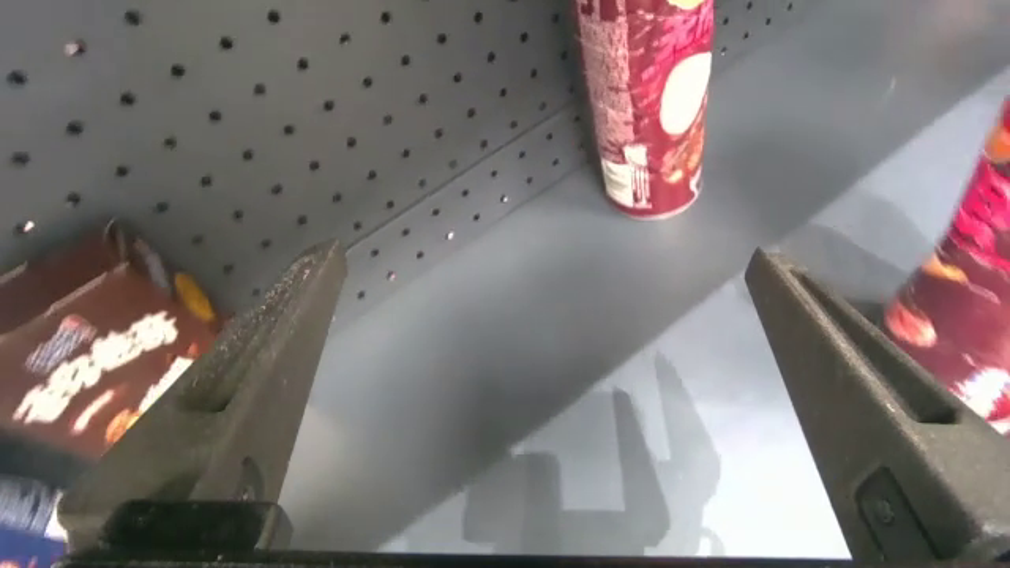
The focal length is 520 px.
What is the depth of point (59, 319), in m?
0.22
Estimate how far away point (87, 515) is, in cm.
6.2
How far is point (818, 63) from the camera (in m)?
0.42
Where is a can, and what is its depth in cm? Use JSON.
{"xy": [643, 37], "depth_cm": 25.8}
